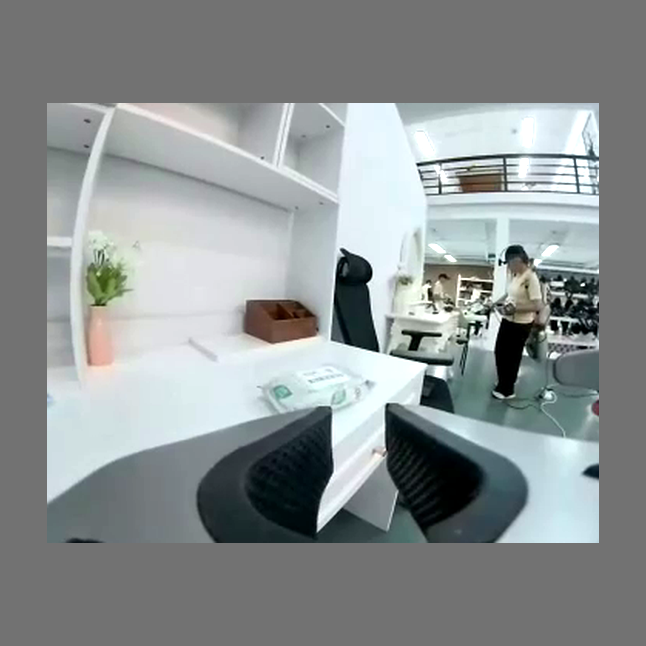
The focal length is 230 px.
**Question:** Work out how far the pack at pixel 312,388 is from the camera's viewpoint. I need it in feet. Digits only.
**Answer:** 1.2

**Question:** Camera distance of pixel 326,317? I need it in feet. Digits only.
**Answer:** 2.8

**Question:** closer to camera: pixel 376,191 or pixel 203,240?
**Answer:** pixel 203,240

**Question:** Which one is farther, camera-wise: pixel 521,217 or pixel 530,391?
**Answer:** pixel 521,217

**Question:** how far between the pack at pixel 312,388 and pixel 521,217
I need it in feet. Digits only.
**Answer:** 14.6

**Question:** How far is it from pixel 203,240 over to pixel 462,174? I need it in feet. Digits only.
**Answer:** 15.3

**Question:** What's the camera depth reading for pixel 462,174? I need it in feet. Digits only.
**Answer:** 10.8

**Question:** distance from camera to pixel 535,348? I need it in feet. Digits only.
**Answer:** 5.8

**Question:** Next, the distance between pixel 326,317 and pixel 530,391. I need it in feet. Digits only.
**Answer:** 8.4

